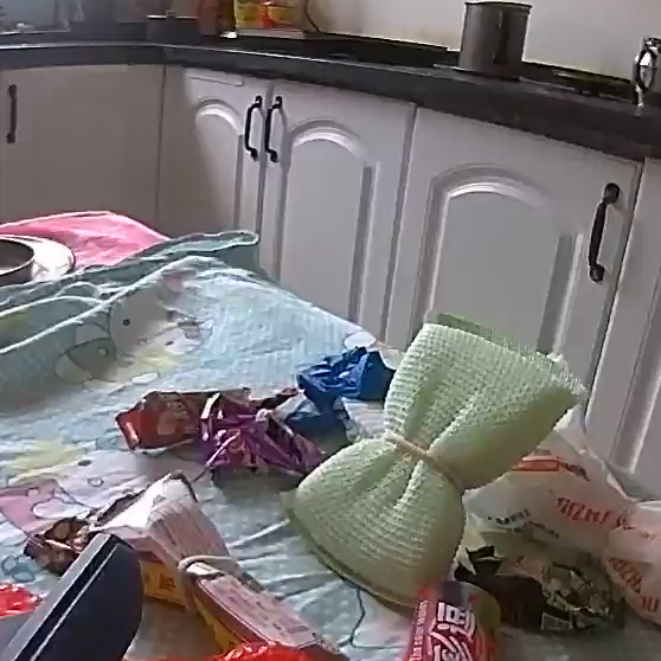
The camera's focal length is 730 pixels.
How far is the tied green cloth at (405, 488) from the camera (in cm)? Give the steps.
Real size ≈ 13.2 cm
Edges: (340, 573), (518, 344)
Size in pixels = √((518 - 340)² + (573 - 344)²) = 290 px
Distance from the camera = focal length · real size / size in pixels = 730 · 13.2 / 290 = 33.2 cm
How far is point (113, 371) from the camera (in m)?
0.443
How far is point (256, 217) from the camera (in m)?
1.441
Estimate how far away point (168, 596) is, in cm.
26.5
